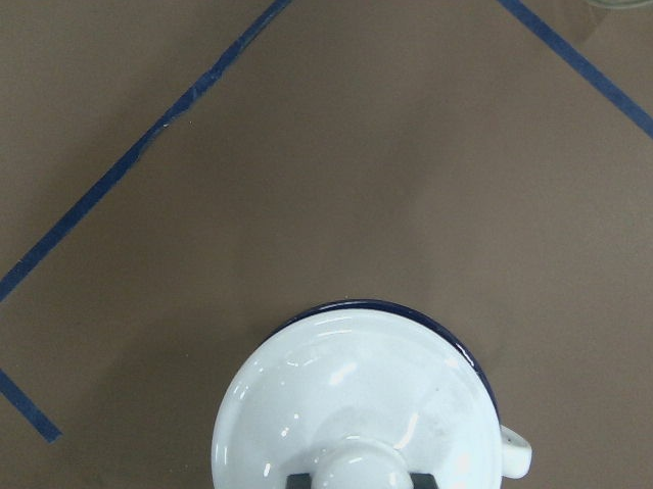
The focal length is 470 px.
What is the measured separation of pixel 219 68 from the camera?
0.977ft

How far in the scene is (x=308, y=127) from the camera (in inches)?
11.62

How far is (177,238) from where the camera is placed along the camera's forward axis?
294mm

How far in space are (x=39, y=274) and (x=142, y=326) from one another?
74 mm

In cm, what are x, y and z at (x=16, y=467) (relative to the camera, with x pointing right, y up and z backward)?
(-19.0, -13.7, -28.9)

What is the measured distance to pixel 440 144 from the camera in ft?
0.957

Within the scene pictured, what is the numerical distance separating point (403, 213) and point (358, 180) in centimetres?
3.5

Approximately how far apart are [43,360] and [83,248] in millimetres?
74

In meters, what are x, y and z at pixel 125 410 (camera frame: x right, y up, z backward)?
(-0.123, -0.102, -0.289)

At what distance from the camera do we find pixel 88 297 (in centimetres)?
29.4

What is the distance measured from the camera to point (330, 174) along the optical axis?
0.962 ft

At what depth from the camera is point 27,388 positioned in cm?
29.3

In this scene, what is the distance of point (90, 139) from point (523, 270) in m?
0.280

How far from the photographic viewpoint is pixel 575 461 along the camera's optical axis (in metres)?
0.280
